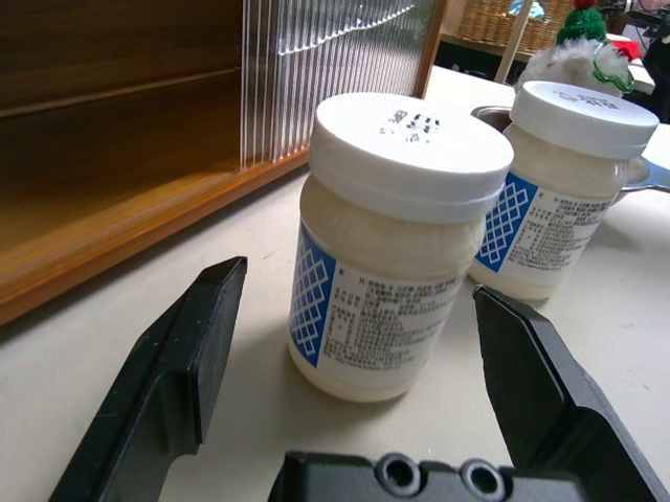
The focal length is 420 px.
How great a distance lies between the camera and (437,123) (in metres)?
0.126

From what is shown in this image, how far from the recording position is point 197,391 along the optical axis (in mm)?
70

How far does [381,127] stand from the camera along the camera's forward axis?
4.59 inches

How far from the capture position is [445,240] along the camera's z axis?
11.3cm

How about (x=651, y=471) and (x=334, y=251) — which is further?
(x=334, y=251)

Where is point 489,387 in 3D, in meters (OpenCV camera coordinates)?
(0.038, 0.033, 0.100)

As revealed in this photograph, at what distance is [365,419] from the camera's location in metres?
0.148

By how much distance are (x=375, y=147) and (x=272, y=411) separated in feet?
0.324

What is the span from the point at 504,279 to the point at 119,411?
185 millimetres

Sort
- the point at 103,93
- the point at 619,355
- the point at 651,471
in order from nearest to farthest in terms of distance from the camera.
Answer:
the point at 651,471, the point at 619,355, the point at 103,93

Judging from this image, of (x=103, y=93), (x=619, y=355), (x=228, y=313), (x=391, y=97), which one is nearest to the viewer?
(x=228, y=313)

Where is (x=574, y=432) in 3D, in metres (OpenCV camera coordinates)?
(0.042, 0.031, 0.071)

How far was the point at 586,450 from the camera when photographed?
69 mm

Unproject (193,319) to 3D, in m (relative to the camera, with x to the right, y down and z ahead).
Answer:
(-0.027, 0.013, 0.078)

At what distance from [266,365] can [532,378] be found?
0.348 feet

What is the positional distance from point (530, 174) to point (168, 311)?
15.9 centimetres

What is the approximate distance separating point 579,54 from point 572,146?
16.2cm

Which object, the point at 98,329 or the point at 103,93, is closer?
the point at 98,329

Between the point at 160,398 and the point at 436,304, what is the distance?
8.4 centimetres

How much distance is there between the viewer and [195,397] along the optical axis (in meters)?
0.071

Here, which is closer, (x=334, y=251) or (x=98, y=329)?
(x=334, y=251)

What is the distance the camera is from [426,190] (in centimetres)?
10.2

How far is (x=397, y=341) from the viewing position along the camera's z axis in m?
0.131
